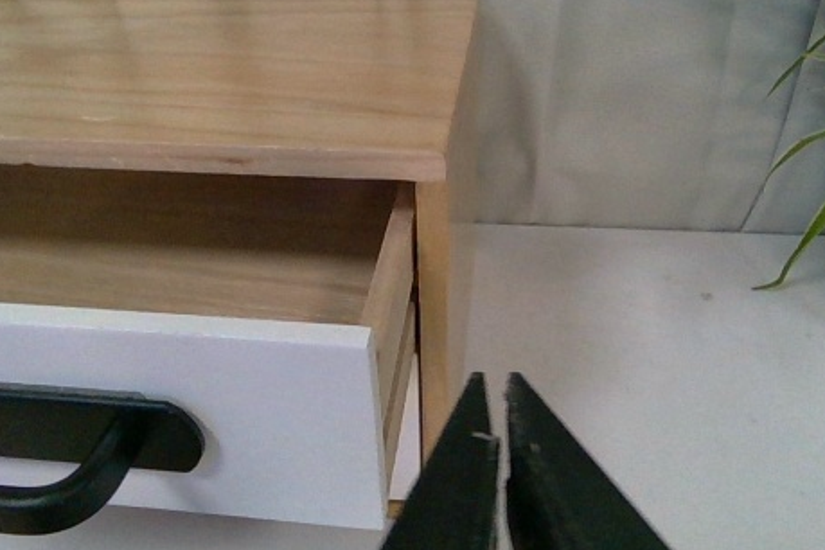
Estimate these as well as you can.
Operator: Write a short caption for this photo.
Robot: Gripper beside an open wooden drawer
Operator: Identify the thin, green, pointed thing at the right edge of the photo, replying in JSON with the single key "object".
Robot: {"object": "plant leaves"}
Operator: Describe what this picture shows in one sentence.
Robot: A small wooden cabinet with an open, white-fronted drawer sits on a white surface, with dark gripper fingers reaching in from the bottom and green leaves at the right edge.
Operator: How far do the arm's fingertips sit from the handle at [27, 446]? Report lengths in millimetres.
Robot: 177mm
